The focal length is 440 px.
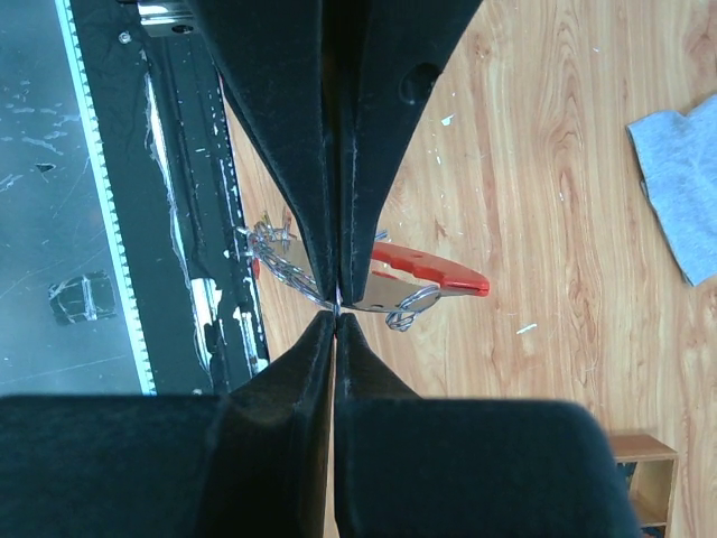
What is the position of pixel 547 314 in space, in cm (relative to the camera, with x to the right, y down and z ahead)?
(22.5, 5.6, 50.8)

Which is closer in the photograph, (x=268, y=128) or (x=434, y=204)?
(x=268, y=128)

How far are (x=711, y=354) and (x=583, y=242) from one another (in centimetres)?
24.3

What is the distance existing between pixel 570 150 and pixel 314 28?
498 mm

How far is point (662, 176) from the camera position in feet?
1.615

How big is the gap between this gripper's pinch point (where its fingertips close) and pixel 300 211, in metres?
0.054

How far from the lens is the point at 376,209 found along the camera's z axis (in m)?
0.112

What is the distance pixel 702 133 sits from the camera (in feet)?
1.575

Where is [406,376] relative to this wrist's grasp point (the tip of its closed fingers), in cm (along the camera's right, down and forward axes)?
(6.4, 10.3, 33.9)

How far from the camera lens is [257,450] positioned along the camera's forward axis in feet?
0.144

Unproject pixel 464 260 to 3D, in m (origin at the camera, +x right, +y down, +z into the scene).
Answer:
(0.121, -0.006, 0.483)

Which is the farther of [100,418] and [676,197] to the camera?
[676,197]

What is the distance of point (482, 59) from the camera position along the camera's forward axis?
0.461 metres

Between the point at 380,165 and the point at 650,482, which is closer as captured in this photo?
the point at 380,165

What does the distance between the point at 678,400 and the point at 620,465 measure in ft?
0.418

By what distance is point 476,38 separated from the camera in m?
0.457

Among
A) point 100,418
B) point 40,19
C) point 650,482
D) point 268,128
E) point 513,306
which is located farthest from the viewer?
point 650,482

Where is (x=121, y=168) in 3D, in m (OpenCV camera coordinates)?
(-0.223, -0.093, 0.413)

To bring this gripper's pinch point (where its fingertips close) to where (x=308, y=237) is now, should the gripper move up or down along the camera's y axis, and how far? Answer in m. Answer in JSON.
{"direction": "up", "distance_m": 0.027}

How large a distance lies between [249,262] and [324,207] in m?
0.354

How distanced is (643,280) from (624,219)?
0.081 meters

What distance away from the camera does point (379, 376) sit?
9.0cm

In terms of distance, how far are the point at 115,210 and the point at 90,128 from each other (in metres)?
0.079

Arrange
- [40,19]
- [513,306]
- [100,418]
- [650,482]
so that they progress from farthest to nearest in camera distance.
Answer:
[650,482], [513,306], [40,19], [100,418]

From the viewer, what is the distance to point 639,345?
1.749ft

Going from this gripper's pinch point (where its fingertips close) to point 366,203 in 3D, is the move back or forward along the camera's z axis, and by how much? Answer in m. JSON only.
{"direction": "back", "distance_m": 0.040}

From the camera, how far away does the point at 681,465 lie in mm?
565
